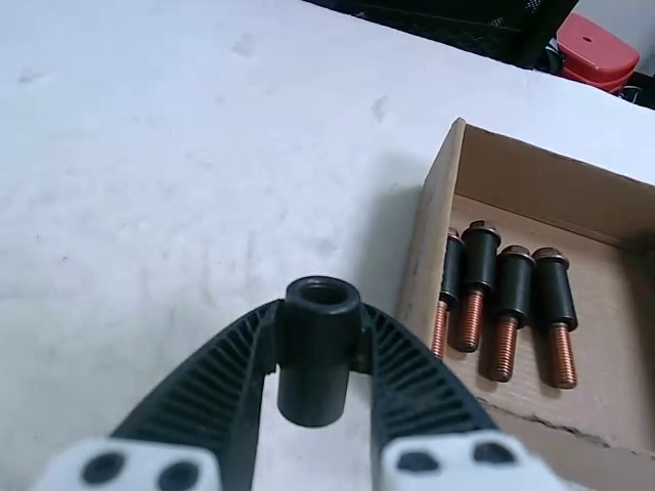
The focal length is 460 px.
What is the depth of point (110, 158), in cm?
25.4
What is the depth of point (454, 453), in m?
0.08
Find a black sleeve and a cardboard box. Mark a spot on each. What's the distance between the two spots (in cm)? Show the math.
Black sleeve: pixel (316, 387), depth ~ 12.9 cm
Cardboard box: pixel (553, 184), depth ~ 26.5 cm
Offset in the image plane ~ 14.9 cm
Depth offset = 26.5 - 12.9 = 13.6 cm
Total distance = sqrt(offset in the image plane**2 + depth offset**2) = sqrt(14.9**2 + 13.6**2) = 20.2 cm
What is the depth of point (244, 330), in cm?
11.9
